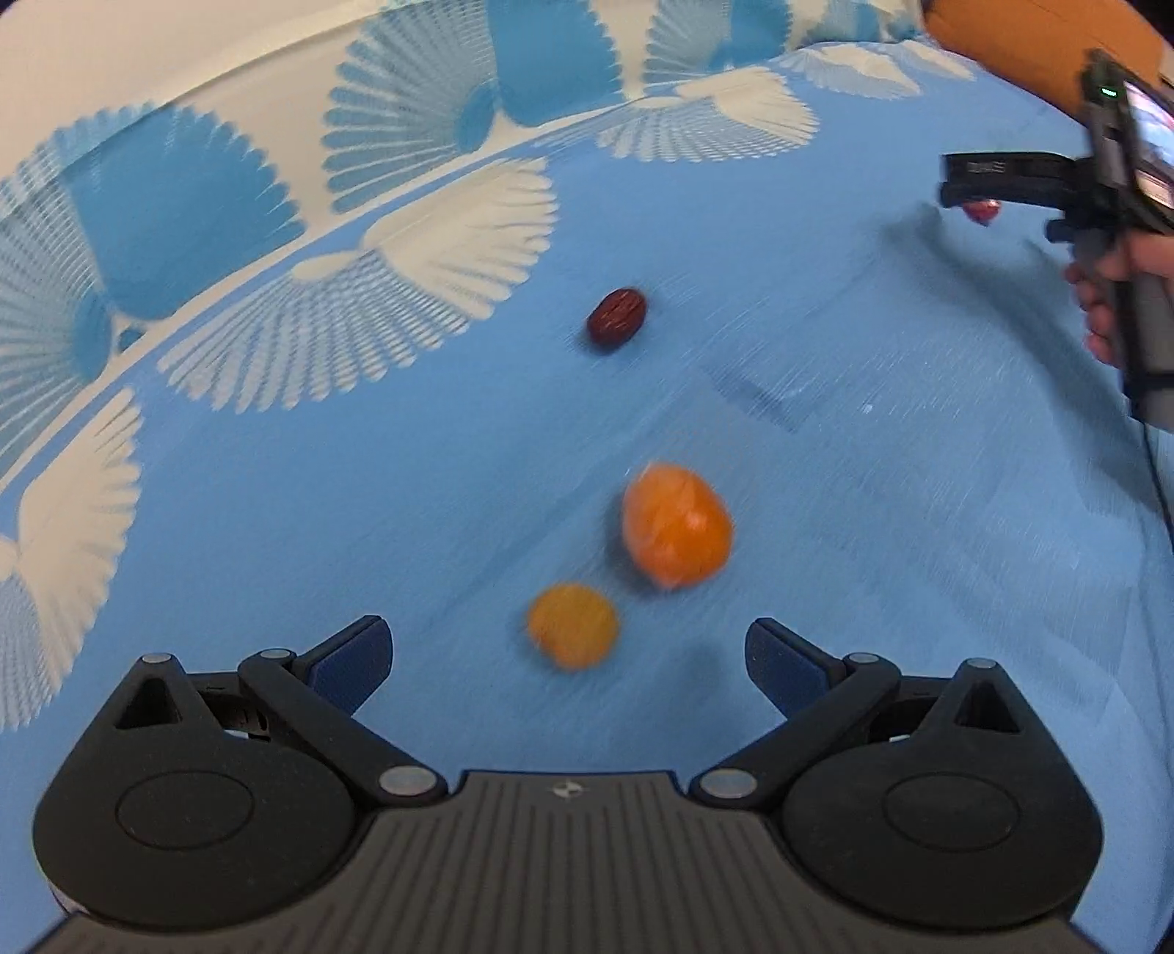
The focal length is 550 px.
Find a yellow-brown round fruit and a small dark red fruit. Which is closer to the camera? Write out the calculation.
Yellow-brown round fruit: pixel (572, 621), depth ≈ 15.7 cm
Small dark red fruit: pixel (617, 316), depth ≈ 22.3 cm
Comparison: 15.7 < 22.3
Closer to the camera: yellow-brown round fruit
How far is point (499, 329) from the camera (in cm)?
24.7
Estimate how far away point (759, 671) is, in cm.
12.8
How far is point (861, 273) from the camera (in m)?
0.248
